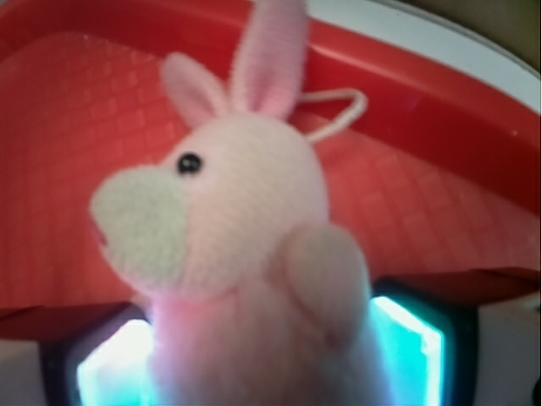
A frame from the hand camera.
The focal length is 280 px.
Operator: distance from pixel [477, 130] to pixel [81, 203]?
a: 10.6 cm
b: 18.5 cm
Robot: a
Operator: Please report the distance between the lens and pixel [477, 130].
a: 3.6 cm
b: 6.4 cm
c: 1.1 cm
d: 2.0 cm
Robot: b
Operator: the depth at pixel [480, 214]?
a: 3.5 cm
b: 0.9 cm
c: 6.9 cm
d: 1.8 cm
Robot: c
Operator: Give me the depth of pixel [501, 236].
a: 21.1 cm
b: 6.7 cm
c: 11.9 cm
d: 37.4 cm
Robot: b
